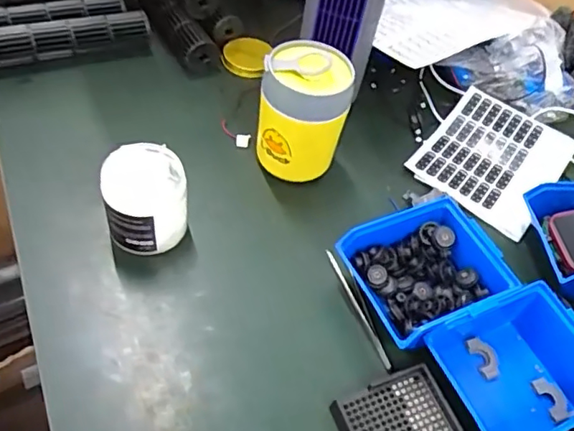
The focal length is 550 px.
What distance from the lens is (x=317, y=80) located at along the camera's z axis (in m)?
0.544

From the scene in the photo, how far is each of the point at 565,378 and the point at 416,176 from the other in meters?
0.272

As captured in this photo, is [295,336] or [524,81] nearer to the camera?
[295,336]

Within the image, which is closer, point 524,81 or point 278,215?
point 278,215

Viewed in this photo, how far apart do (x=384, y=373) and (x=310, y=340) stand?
0.073 m

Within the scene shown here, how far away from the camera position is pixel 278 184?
24.82 inches

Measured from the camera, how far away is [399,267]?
544 millimetres

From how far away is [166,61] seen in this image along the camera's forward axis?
2.425ft

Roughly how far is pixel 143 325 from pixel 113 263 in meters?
0.077

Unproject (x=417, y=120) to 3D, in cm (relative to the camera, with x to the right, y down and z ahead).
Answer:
(17.5, -12.8, 73.2)

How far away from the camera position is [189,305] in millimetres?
512

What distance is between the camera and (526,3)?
82.3 cm

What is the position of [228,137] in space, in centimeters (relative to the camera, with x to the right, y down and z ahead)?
(-7.0, -9.4, 66.7)

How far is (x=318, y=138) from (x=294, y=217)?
0.096 m

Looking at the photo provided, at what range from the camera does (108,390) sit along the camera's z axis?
0.457 m

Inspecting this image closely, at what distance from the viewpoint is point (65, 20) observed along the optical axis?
2.273ft

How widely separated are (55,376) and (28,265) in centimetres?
12.1

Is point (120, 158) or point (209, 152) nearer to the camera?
point (120, 158)

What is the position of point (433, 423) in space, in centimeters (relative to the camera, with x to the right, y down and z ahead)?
(12.4, 17.5, 45.9)

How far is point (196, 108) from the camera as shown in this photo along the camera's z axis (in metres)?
0.709

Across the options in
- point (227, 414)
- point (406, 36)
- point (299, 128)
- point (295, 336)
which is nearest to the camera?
point (227, 414)

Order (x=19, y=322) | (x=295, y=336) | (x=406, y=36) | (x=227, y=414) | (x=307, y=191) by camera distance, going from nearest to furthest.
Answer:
(x=227, y=414), (x=295, y=336), (x=307, y=191), (x=406, y=36), (x=19, y=322)

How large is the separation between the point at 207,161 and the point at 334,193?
0.155 meters
